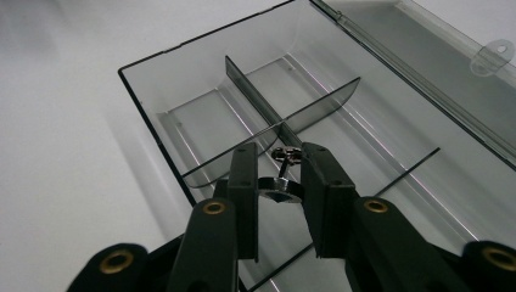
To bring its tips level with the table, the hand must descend 4.3 cm.
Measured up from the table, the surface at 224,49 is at 3.1 cm.
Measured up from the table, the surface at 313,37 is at 1.9 cm.
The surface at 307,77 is 0.0 cm above the table.
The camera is 14.5 cm above the table.
